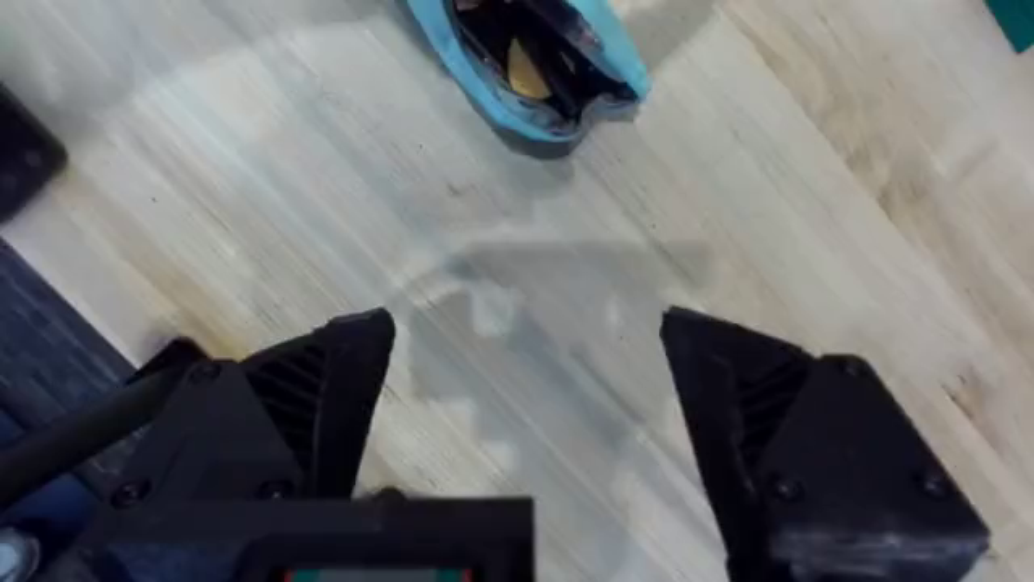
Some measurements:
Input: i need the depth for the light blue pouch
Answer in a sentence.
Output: The range from the camera to the light blue pouch is 358 mm.
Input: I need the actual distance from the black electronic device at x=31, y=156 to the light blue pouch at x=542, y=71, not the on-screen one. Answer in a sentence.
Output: The estimated distance from the light blue pouch at x=542, y=71 to the black electronic device at x=31, y=156 is 322 mm.
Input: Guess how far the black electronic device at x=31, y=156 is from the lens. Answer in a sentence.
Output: Relative to the camera, the black electronic device at x=31, y=156 sits at a depth of 367 mm.
